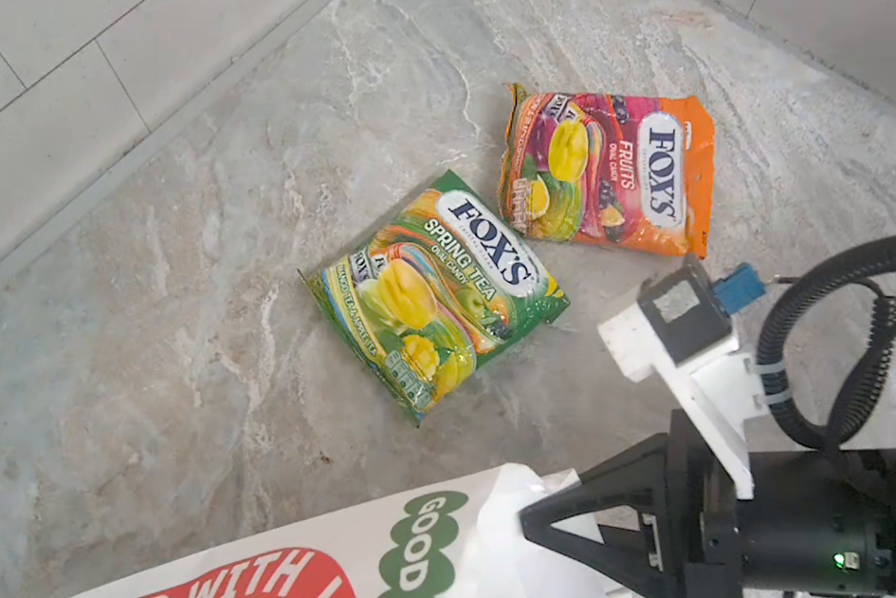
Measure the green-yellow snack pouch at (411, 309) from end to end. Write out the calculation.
Actual size: about 14.1 cm
Edges: (355, 352), (515, 233)
Apparent size = sqrt((515 - 355)^2 + (352 - 233)^2) = 199 px
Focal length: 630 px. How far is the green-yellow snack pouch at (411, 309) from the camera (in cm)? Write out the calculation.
Depth = focal length * actual size / apparent size = 630 * 14.1 / 199 = 44.6 cm
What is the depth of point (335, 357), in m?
0.457
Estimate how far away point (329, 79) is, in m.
0.548
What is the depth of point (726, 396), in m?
0.254
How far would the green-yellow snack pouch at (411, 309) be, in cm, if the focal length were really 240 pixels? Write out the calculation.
Depth = focal length * actual size / apparent size = 240 * 14.1 / 199 = 17.0 cm
